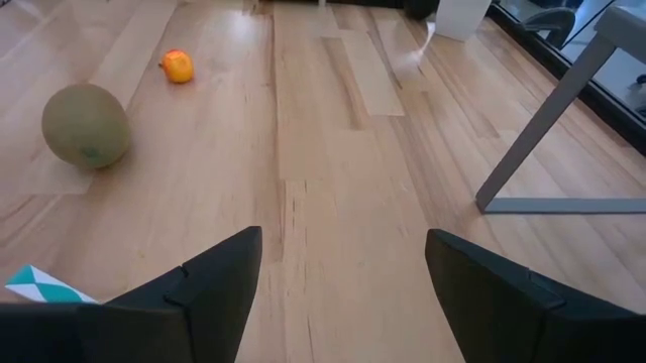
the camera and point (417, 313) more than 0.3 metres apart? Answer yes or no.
No.
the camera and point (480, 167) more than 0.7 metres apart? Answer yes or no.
No.
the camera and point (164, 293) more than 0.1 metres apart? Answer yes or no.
No.
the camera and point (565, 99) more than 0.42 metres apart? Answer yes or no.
No.
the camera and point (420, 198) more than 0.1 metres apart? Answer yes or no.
Yes.
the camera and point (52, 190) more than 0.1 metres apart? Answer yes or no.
Yes.
